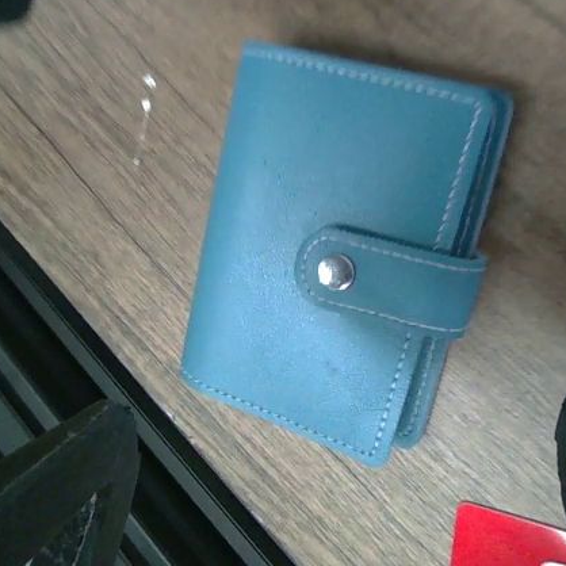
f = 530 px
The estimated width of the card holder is 7.9 cm.
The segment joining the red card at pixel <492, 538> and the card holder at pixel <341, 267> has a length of 9.1 cm.
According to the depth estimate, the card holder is 13.6 cm from the camera.
